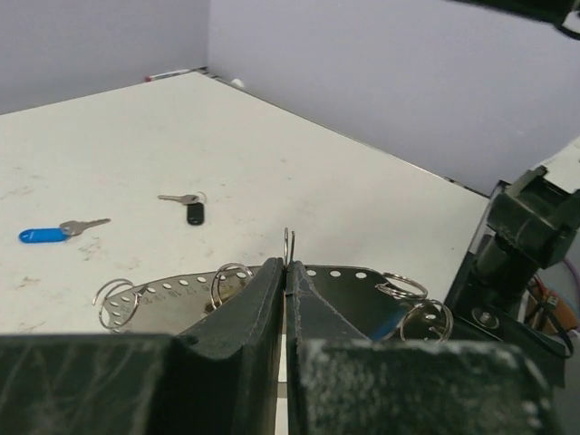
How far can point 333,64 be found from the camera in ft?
2.627

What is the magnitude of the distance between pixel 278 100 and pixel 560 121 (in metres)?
0.562

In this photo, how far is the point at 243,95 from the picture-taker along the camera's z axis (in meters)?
0.856

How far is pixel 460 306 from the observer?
1.463 feet

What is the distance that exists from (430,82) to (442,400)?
2.523 feet

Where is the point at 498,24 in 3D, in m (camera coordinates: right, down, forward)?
(0.333, -0.308, 0.615)

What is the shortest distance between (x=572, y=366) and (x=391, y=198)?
32.2 cm

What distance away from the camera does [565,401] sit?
37.4 centimetres

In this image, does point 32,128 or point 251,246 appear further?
point 32,128

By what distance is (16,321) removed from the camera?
0.351 metres

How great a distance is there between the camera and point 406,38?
701mm

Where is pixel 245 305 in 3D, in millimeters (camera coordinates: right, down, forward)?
(-11, 22, 97)

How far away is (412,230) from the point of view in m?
0.564

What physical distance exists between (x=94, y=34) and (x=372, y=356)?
2.803 ft

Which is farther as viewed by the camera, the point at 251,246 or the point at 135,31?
the point at 135,31

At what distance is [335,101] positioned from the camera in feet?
2.738

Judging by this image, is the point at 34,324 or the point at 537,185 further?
the point at 537,185

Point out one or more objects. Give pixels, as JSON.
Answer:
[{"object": "band", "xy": [162, 304]}]
